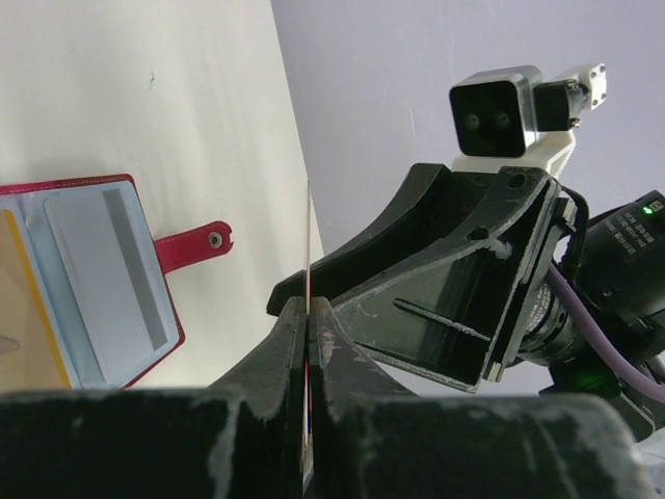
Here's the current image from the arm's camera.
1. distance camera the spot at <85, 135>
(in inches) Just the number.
8.9
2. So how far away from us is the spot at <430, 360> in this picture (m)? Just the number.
0.192
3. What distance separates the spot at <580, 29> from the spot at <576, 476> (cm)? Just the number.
74.8
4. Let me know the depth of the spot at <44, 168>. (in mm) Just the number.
196
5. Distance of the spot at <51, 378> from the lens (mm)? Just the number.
170
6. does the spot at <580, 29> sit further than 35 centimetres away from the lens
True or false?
true
